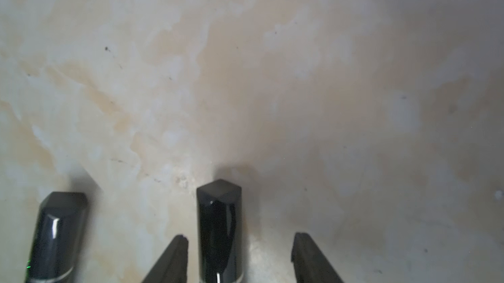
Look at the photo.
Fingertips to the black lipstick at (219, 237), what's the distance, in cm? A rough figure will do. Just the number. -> 1
